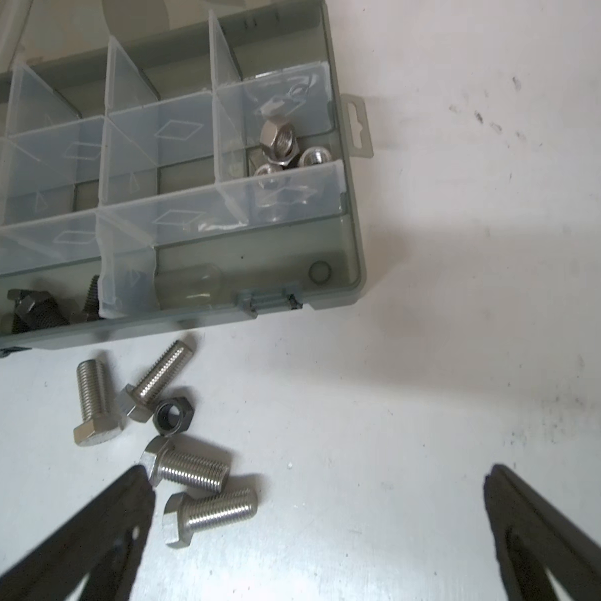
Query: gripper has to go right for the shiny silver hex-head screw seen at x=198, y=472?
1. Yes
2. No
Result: 2
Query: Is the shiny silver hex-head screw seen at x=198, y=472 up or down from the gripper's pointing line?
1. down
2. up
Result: 1
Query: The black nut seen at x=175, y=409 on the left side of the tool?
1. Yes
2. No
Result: 1
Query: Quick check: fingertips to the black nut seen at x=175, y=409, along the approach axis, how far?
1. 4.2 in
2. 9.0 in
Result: 1
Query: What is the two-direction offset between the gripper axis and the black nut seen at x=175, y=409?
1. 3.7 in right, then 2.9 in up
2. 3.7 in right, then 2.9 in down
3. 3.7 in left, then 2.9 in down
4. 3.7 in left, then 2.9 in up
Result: 3
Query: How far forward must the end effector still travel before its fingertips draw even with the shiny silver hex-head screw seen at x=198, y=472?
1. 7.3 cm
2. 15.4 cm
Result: 1
